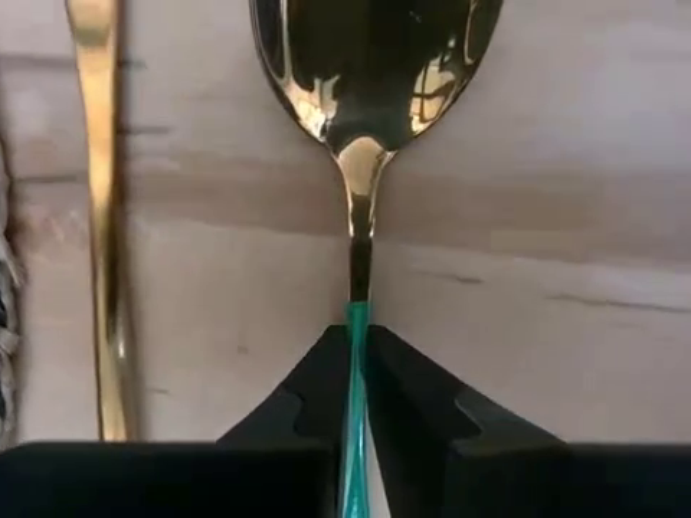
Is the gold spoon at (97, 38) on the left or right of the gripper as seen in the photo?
left

